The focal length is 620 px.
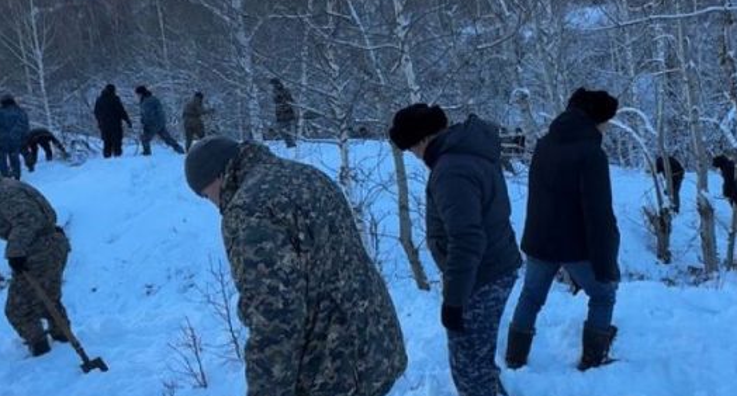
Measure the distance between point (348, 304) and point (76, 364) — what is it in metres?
3.98

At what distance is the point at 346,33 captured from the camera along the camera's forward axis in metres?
6.42

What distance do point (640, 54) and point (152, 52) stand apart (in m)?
19.4

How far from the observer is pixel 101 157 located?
576 inches

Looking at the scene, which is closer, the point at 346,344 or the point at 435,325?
the point at 346,344

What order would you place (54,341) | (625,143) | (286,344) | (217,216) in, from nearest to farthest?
(286,344)
(54,341)
(217,216)
(625,143)

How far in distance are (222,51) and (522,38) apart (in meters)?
7.09

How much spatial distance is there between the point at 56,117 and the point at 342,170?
23679mm

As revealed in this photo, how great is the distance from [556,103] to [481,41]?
141cm

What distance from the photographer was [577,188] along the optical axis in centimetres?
324

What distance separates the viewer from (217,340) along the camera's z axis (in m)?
5.83

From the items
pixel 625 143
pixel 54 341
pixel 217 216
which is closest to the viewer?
pixel 54 341

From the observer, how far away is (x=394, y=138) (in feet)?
9.59

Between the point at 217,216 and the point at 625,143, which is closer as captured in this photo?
the point at 217,216

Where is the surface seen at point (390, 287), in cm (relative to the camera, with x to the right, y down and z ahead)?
(25, 98, 694)

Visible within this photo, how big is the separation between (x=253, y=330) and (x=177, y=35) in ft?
78.0

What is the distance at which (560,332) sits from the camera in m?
4.06

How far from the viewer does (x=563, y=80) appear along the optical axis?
8.36 meters

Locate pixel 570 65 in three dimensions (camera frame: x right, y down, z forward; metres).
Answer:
(5.02, -3.30, 14.82)

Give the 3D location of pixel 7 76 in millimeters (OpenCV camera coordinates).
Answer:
(-15311, -5249, 27674)

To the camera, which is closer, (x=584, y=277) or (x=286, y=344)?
(x=286, y=344)

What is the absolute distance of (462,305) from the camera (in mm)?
2742

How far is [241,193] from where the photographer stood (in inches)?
75.5
